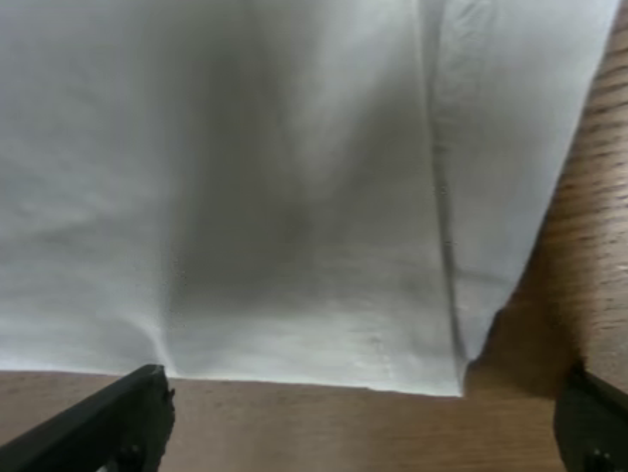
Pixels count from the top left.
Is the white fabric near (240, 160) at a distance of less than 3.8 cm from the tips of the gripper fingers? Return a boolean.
False
